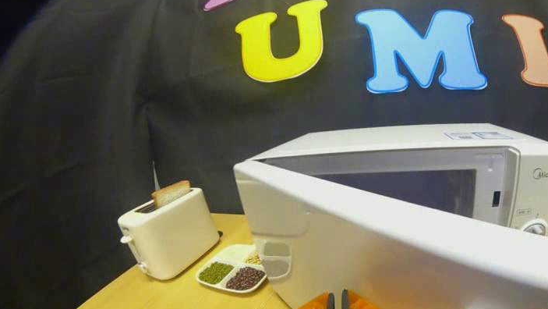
Depth comparison of point (265, 160) and the half-open microwave door near (398, 268): the farther is point (265, 160).
Looking through the camera, point (390, 16) is about 57.9 cm away.
The difference in camera distance, point (422, 90) minus point (217, 285), is 18.0 cm.
